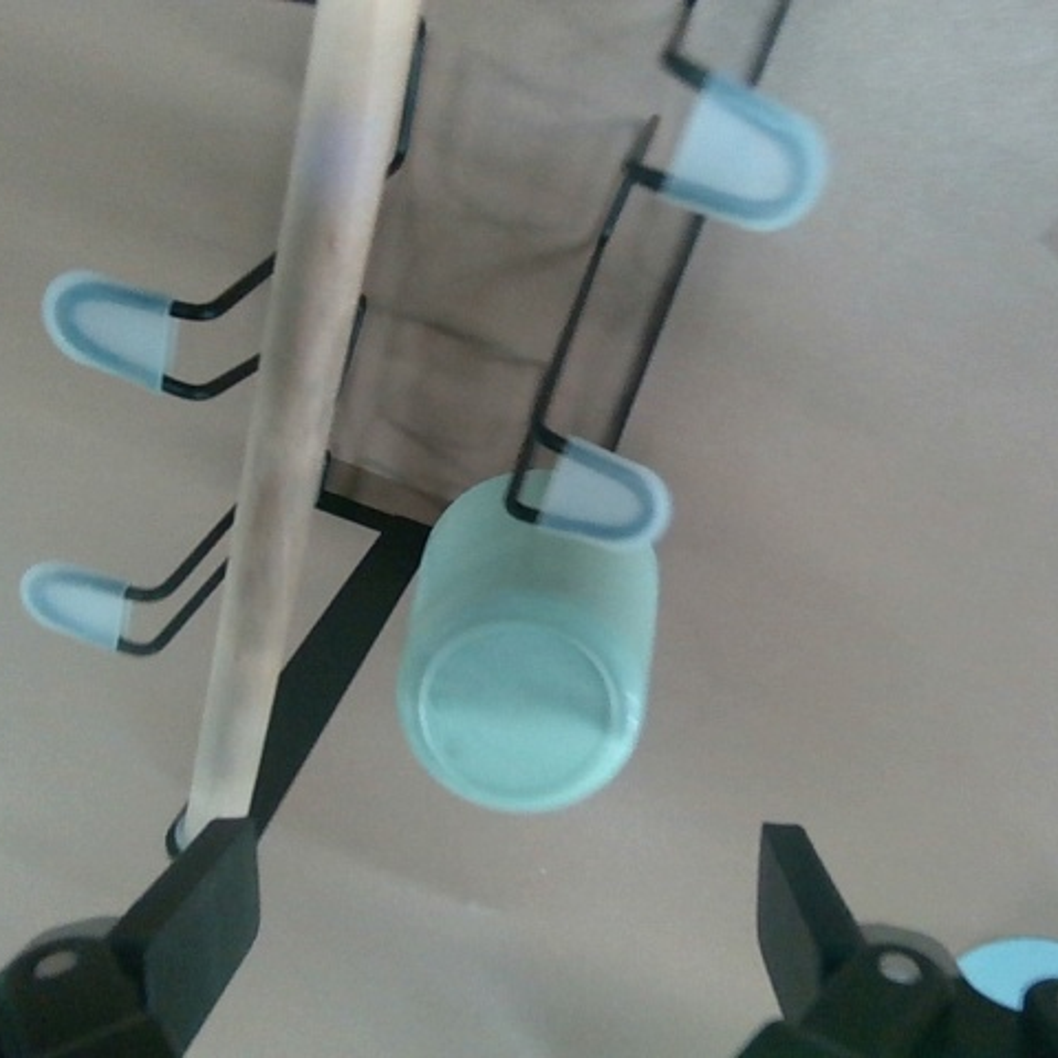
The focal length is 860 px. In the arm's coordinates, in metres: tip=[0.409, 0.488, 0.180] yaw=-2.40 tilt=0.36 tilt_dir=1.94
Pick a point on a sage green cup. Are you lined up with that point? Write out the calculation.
Sage green cup: at (525, 671)
Spot straight below the gripper: (542, 742)
Error right in the image ≈ -0.004 m
Error up in the image ≈ 0.015 m
Image right, in the arm's axes = (cos(yaw), sin(yaw)) = (cos(-2.40), sin(-2.40)) = (-0.737, -0.675)
Image up, in the arm's axes = (-sin(yaw), cos(yaw)) = (0.675, -0.737)
Move = error right × image right + error up × image up = -0.004 × (-0.737, -0.675) + 0.015 × (0.675, -0.737) = (0.013, -0.008) m
Target = tip + move = (0.409, 0.488) + (0.013, -0.008) = (0.422, 0.480) m
Distance to move = √(0.013² + (-0.008)²) = 0.015 m
Lined up (within 0.02 m)? 0.015 < 0.02, so yes
